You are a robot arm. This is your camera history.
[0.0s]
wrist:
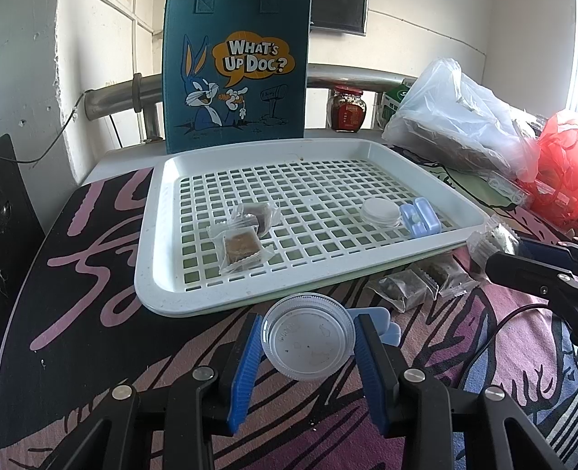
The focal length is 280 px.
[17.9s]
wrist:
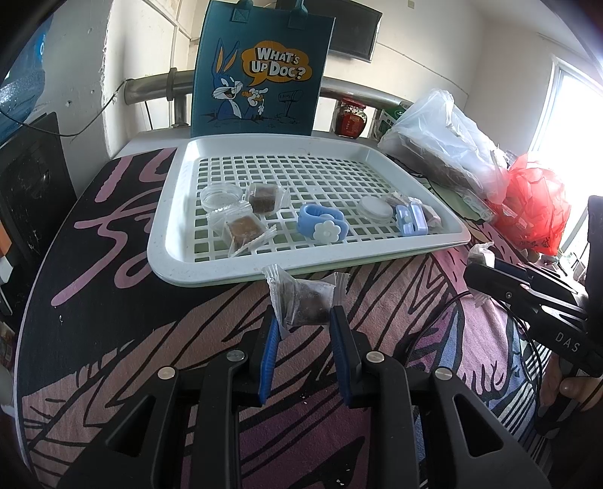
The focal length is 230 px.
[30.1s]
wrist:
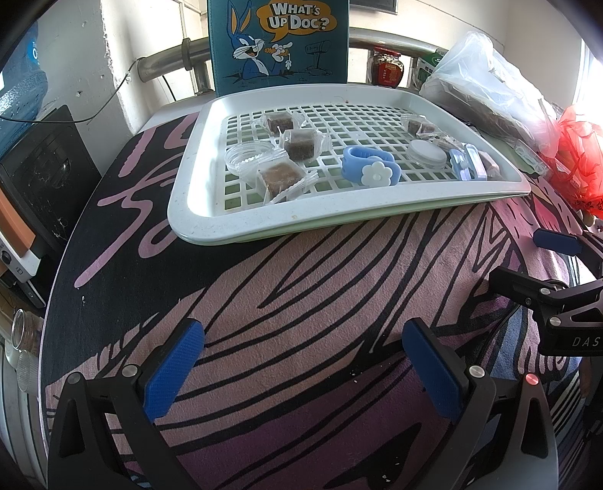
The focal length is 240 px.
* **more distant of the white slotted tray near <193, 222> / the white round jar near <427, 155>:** the white round jar
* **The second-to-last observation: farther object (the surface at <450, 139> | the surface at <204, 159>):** the surface at <450, 139>
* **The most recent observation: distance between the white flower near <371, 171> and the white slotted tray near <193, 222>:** 11cm
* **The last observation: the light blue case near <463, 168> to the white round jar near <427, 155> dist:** 4cm
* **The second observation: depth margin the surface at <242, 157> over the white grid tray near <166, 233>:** 16cm
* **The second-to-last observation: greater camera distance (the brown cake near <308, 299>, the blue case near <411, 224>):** the blue case
